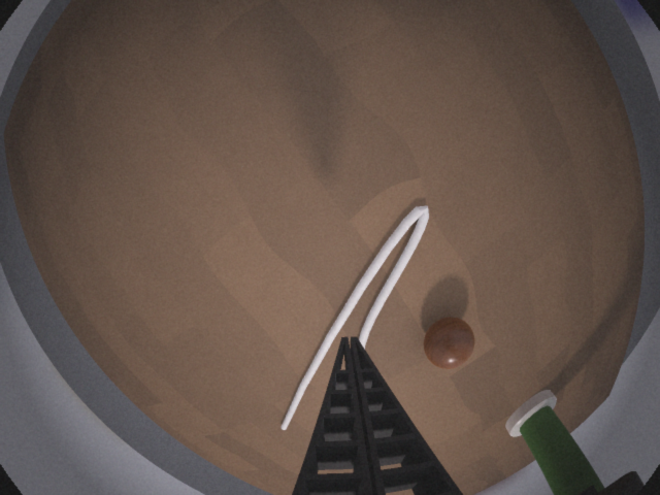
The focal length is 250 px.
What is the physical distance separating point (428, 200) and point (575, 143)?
0.178 m

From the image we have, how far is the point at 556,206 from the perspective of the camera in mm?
148

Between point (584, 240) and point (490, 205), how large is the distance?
0.483 ft

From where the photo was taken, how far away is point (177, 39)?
0.382 ft

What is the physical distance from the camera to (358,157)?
14.5 centimetres

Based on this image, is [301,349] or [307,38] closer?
[307,38]

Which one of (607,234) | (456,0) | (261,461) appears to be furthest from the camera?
(261,461)

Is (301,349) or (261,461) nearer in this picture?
(301,349)

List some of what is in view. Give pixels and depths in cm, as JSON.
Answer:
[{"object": "ball", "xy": [449, 342], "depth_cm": 14.3}]

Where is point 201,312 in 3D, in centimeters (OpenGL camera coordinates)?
(-10.5, -5.4, -17.7)

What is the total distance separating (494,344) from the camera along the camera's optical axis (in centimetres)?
18.5

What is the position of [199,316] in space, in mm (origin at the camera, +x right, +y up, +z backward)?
(-108, -57, -178)

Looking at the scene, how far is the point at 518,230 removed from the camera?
15.5 cm

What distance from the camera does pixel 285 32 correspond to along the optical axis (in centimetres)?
12.0

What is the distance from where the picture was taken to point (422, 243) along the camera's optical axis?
0.159 meters

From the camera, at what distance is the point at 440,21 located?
0.113 metres

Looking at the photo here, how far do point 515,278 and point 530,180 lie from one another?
0.271 ft

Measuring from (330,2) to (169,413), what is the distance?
0.464m
